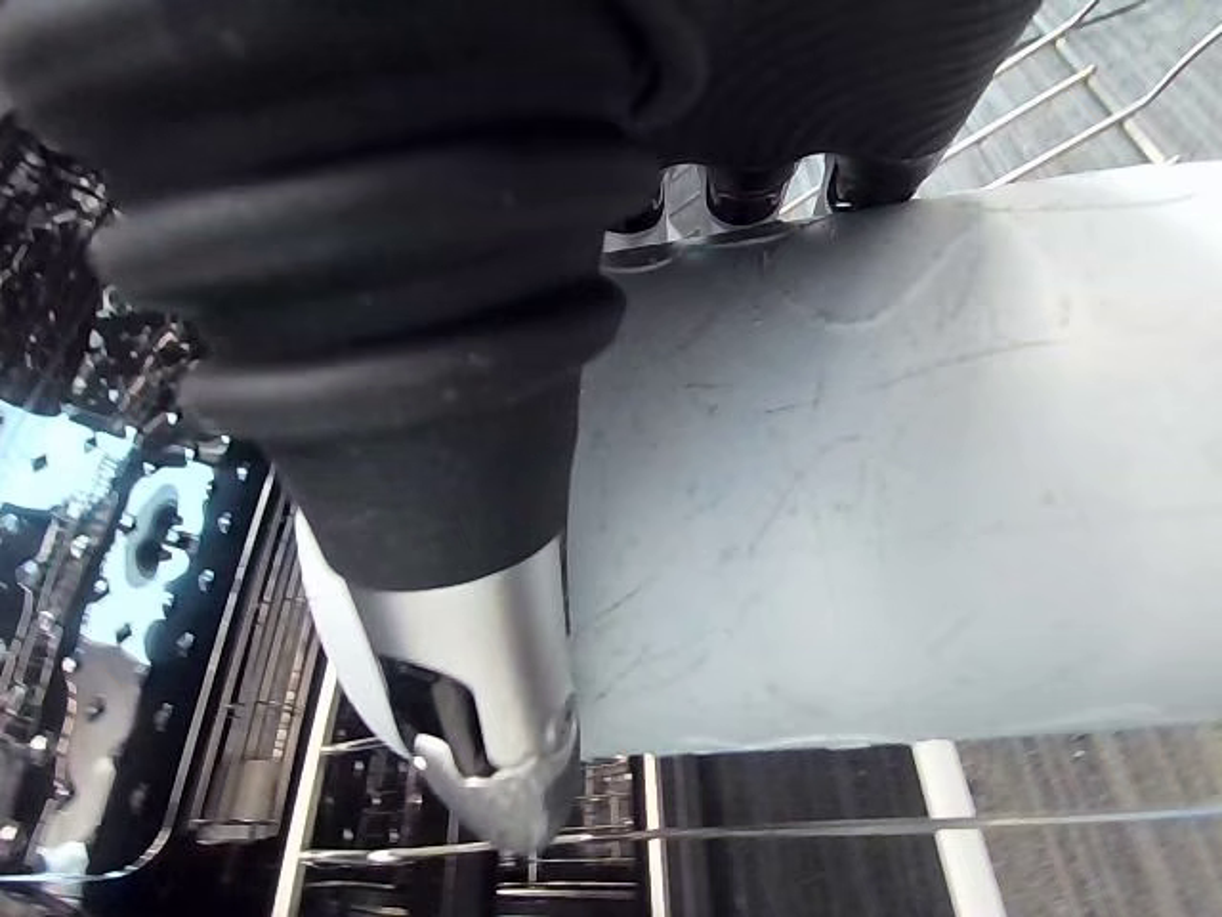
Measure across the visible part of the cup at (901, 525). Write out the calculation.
True size ≈ 8.1 cm
Endpoints: (887, 210), (912, 742)
Size in pixels = √((912 - 887)² + (742 - 210)²) = 533 px
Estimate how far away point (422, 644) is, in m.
0.068
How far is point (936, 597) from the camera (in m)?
0.080
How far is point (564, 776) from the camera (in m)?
0.081
